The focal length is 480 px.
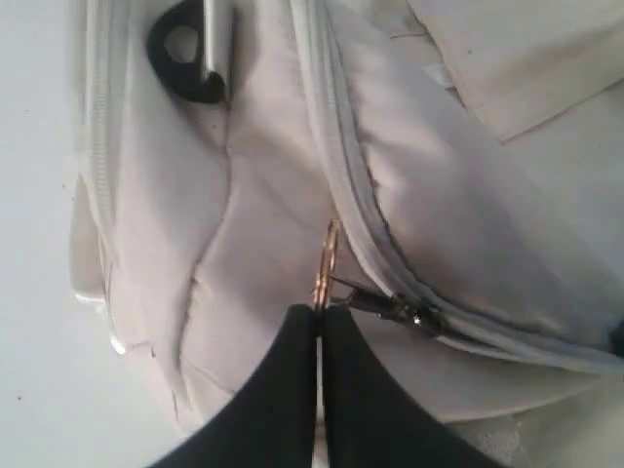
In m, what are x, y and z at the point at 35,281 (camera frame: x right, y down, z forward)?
(-0.194, 0.049, 0.342)

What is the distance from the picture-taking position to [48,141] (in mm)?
392

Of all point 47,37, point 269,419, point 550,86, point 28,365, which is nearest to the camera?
point 269,419

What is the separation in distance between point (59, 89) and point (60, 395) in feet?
0.824

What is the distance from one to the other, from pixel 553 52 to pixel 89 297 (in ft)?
1.052

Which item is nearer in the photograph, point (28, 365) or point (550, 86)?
point (550, 86)

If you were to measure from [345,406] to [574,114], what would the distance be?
0.228 m

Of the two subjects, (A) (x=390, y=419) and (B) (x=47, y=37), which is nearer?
(A) (x=390, y=419)

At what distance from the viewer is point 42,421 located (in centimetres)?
30.2

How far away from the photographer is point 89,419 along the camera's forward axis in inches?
11.88

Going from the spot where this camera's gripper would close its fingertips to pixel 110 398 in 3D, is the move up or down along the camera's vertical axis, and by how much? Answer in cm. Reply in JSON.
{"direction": "down", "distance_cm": 8.6}

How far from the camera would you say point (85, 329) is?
32.6 centimetres

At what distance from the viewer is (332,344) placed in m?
0.094

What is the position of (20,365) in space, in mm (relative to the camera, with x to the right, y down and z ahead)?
(-190, 100, 318)

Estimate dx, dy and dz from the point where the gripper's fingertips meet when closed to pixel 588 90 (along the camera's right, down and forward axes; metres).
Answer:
(0.138, -0.093, 0.125)

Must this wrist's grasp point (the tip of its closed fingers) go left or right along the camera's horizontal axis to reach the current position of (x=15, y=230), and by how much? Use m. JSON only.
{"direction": "left", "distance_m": 0.221}

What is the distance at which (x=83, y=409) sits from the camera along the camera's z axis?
11.99 inches

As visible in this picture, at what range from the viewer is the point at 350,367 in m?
0.086

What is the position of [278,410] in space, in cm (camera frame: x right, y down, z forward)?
(-0.5, 3.0, 7.2)

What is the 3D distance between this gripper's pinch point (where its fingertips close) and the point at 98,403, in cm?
24.6

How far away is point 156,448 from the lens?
29.1 cm

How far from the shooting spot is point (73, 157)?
1.263 feet

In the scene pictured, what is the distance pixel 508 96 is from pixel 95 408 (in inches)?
11.96

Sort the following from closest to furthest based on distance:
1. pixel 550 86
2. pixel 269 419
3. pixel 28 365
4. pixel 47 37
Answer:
pixel 269 419 < pixel 550 86 < pixel 28 365 < pixel 47 37

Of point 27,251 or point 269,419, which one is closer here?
point 269,419

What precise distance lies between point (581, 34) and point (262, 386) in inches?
9.95

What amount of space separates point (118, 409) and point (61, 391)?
40 millimetres
